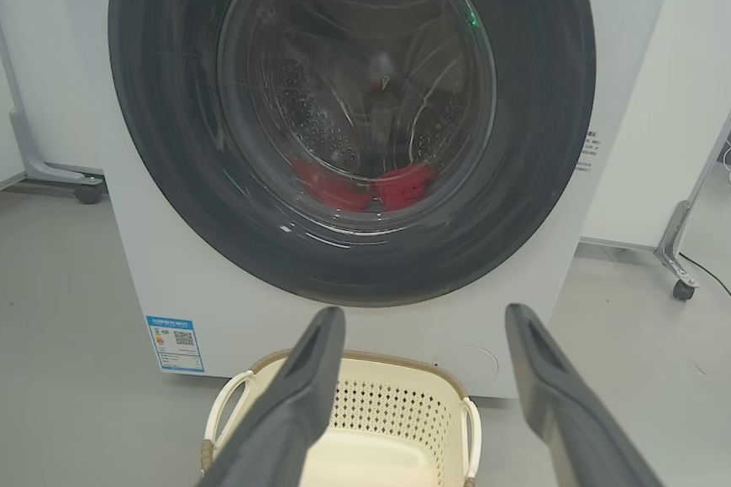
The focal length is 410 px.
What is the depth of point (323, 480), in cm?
50.5
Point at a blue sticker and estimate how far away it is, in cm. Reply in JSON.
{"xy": [169, 330], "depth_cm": 55.2}
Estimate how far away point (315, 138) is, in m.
0.500
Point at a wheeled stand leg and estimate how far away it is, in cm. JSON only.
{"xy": [665, 252], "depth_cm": 113.0}
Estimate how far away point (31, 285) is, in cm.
72.2
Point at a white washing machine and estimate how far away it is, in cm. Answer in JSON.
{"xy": [355, 126], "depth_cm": 49.5}
